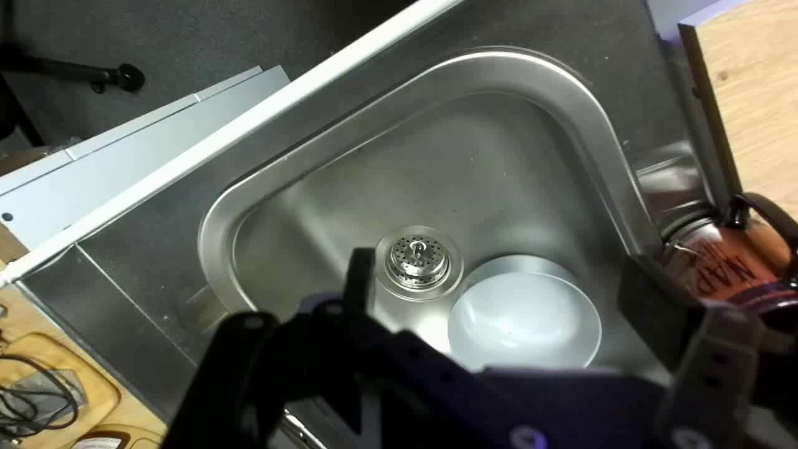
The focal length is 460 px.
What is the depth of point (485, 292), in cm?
55.7
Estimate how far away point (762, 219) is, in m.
0.33
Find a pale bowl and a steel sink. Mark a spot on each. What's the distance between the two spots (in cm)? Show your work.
Pale bowl: pixel (523, 318), depth ≈ 58.2 cm
Steel sink: pixel (436, 162), depth ≈ 51.6 cm
Difference across the image ≈ 22.2 cm
Depth difference = 58.2 - 51.6 = 6.6 cm
Total distance = √(difference across the image² + depth difference²) = √(22.2² + 6.6²) = 23.2 cm
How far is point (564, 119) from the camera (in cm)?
33.7
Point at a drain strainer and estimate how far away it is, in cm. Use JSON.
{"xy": [418, 257], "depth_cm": 58.1}
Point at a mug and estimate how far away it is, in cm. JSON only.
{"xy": [725, 259], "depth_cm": 31.2}
